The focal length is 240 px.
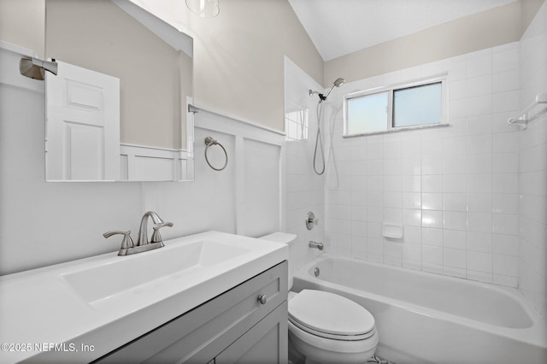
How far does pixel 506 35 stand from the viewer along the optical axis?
1841 millimetres

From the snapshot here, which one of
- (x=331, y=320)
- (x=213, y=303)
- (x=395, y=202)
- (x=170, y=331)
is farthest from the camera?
(x=395, y=202)

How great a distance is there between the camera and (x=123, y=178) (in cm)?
97

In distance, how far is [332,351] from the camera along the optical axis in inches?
48.3

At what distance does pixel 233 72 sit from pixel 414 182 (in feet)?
5.93

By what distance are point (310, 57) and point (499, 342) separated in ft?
8.23

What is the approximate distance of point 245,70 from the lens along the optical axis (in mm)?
1605

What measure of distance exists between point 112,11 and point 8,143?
0.62m

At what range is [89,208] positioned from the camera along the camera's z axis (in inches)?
35.6

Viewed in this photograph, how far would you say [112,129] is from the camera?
0.94 m

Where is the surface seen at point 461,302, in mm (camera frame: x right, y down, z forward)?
(1487, 954, 1899)

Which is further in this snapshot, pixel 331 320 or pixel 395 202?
pixel 395 202

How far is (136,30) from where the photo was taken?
103 cm

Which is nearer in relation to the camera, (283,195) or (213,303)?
(213,303)

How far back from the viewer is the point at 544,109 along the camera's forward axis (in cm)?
136

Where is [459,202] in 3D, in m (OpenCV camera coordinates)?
(1.55, 0.17, 2.01)

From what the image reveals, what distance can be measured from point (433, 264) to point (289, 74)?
81.0 inches

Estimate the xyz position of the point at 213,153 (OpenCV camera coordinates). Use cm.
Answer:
(-34, -16, 137)

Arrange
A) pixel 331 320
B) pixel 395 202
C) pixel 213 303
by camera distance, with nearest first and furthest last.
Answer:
pixel 213 303, pixel 331 320, pixel 395 202

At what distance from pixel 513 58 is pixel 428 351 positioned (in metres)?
2.16

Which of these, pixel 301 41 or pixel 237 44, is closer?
pixel 237 44

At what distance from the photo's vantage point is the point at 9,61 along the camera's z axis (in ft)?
2.41

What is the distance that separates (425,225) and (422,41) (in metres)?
1.64
